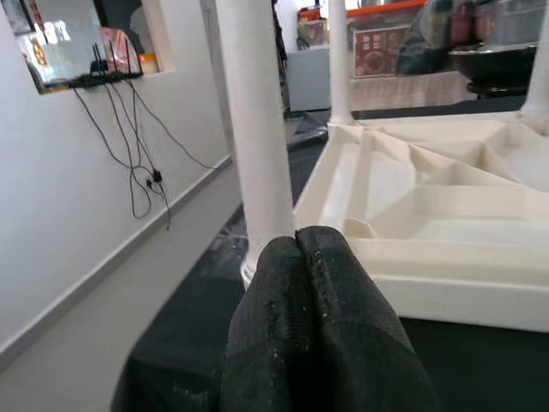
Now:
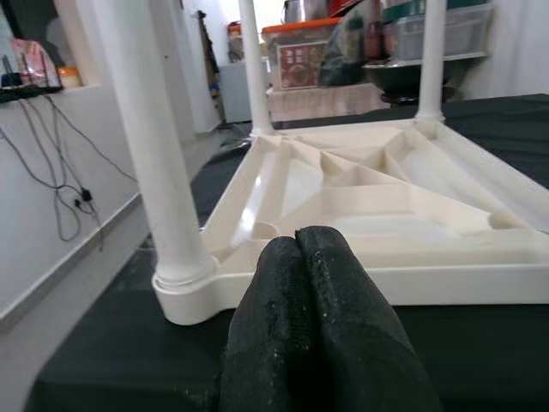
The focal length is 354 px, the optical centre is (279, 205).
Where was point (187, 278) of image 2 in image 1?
hidden
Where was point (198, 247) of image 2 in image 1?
hidden
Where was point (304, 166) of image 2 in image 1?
[387, 160]
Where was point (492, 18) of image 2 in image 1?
out of view
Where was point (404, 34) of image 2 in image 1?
[505, 15]
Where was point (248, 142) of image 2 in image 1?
[324, 132]
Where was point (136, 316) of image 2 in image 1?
[219, 309]
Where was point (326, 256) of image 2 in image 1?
on the gripper
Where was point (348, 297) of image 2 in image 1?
on the gripper
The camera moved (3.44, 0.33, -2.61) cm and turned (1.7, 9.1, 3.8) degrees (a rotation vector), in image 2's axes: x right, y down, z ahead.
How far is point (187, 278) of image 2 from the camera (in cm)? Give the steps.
In image 1: hidden, so can't triangulate
Depth by eye ≈ 28.2 cm
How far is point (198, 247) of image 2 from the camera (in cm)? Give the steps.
In image 1: hidden, so can't triangulate
Depth by eye ≈ 29.2 cm
